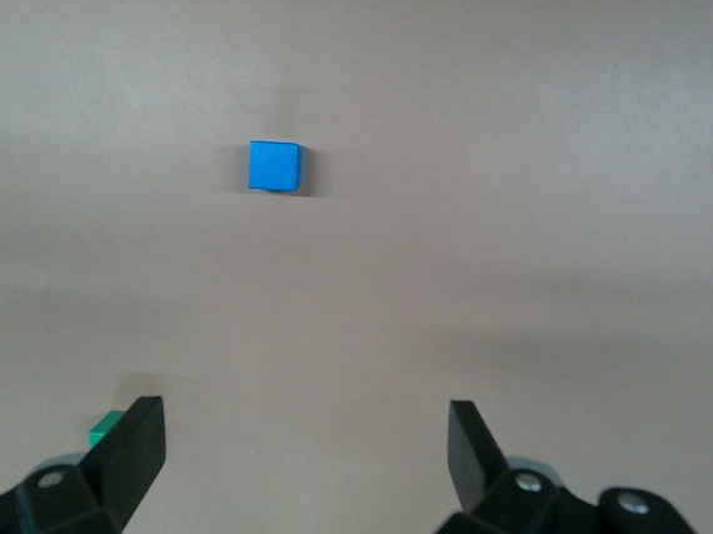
remaining stroke from fingertips to the blue block at (274, 161):
340 mm
left or right from the gripper to the blue block at (274, 161):
left
in-hand camera vertical offset from the gripper's centerline to the blue block at (274, 161):
96 mm up
